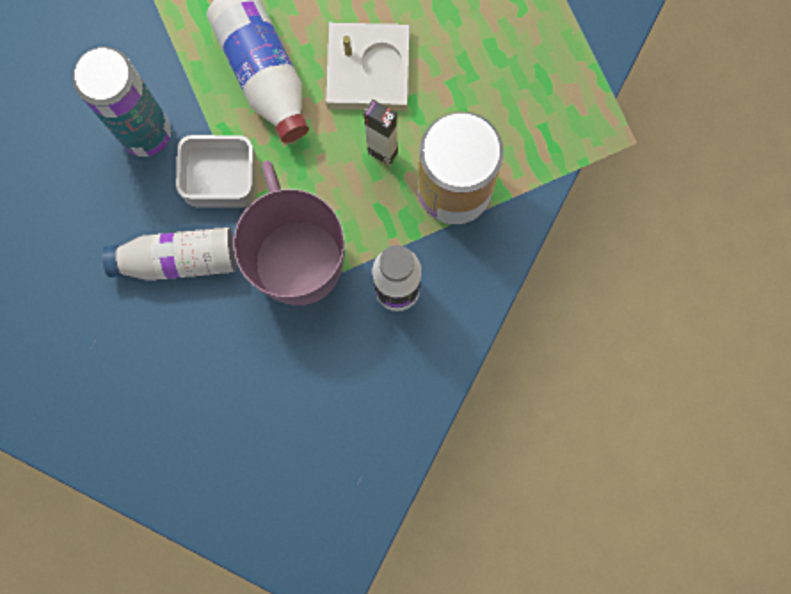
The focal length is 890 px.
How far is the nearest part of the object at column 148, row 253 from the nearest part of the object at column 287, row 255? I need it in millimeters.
15
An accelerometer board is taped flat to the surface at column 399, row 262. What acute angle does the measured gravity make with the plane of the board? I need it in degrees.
90
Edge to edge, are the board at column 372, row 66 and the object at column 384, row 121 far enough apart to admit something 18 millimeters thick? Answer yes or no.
yes
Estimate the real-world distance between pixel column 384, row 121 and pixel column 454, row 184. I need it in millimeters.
85
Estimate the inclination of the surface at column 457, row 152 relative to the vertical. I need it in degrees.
90
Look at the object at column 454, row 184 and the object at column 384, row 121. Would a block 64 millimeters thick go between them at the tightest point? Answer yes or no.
no
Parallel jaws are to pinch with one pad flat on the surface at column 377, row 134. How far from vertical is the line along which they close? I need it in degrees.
90
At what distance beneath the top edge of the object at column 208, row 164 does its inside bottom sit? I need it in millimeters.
26
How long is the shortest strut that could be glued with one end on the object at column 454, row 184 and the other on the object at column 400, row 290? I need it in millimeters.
57
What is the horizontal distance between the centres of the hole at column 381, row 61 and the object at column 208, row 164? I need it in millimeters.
198
